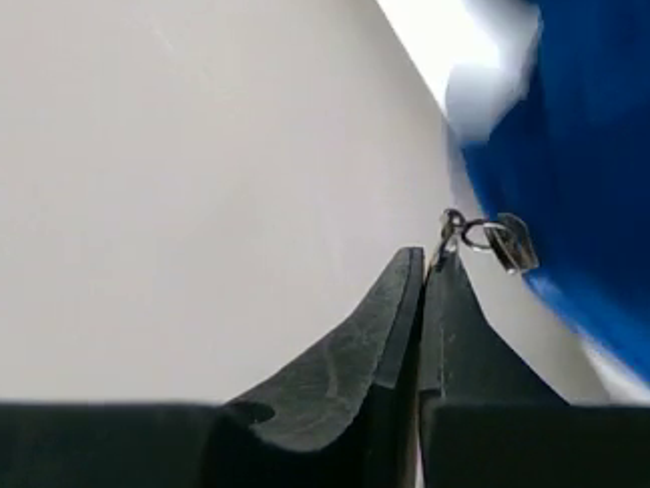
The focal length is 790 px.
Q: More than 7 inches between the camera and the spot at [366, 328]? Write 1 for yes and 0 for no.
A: 0
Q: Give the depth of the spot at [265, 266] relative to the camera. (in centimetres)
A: 72 centimetres or so.
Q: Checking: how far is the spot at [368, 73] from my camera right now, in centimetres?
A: Roughly 71 centimetres from the viewpoint.
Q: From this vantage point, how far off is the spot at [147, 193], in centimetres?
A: The depth is 70 centimetres.
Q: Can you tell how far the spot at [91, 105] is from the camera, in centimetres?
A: Maybe 69 centimetres.
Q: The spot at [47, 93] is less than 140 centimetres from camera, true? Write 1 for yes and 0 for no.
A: 1
